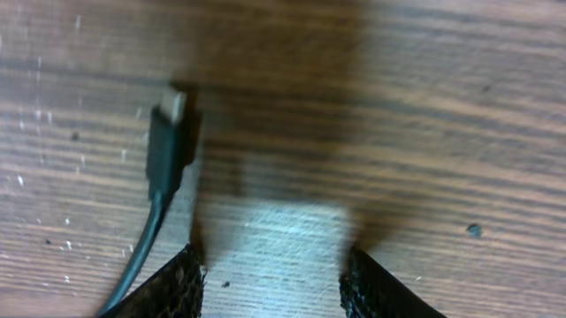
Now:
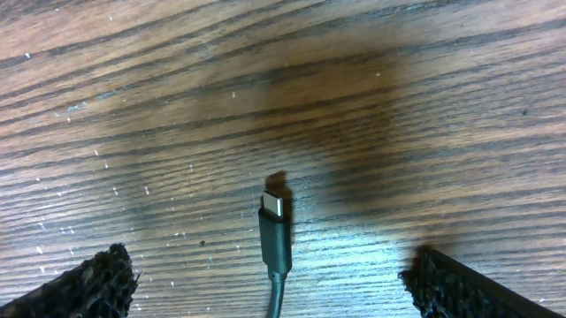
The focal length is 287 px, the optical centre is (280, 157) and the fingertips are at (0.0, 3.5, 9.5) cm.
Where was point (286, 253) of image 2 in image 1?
[172, 167]
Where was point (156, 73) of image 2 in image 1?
out of view
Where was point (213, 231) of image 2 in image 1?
[94, 124]
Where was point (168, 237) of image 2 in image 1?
[24, 113]
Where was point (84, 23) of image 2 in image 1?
out of view
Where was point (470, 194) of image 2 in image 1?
[401, 161]
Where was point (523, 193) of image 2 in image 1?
[448, 173]
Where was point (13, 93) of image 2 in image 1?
out of view
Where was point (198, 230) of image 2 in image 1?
[72, 117]
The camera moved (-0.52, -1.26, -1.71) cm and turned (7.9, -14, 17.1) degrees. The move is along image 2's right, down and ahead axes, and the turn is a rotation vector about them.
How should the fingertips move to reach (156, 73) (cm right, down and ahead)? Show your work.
Same point in image 1: out of view, so can't triangulate
Estimated depth: about 8.6 cm
Right of the camera = (x - centre x) * depth / focal length = (156 - 280) * 8.6 / 287 = -3.7 cm
Down from the camera = (y - centre y) * depth / focal length = (73 - 157) * 8.6 / 287 = -2.5 cm
From the fingertips = (right, down, depth) - fingertips = (-3.7, -2.5, 8.6) - (0.0, 3.5, 9.5) = (-3.7, -6.0, -0.9) cm
Would closing now pinch that exact spot? no
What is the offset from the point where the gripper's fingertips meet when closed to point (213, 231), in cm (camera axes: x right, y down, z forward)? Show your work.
Same point in image 1: (94, 124)
Lens distortion: small
Corrected for the turn = (94, 124) rotated by (-7.9, 14, -17.1) degrees = (184, 205)
Disparity in x = 184 - 213 = -29 px
Pixels from centre = 184 - 280 = -96 px
Depth = (focal length * move right - pixels from centre * move ahead) / disparity = (287 * (-0.52) - (-96) * (-1.71)) / (-29) = (-149.24 - 164.16) / (-29) = -313.4 / (-29) = 10.8 cm
Right of the camera = (x - centre x) * depth / focal length = (213 - 280) * 10.8 / 287 = -2.5 cm
Down from the camera = (y - centre y) * depth / focal length = (231 - 157) * 10.8 / 287 = 2.8 cm
From the fingertips = (right, down, depth) - fingertips = (-2.5, 2.8, 10.8) - (0.0, 3.5, 9.5) = (-2.5, -0.7, 1.3) cm
Would closing now pinch that exact spot? maybe
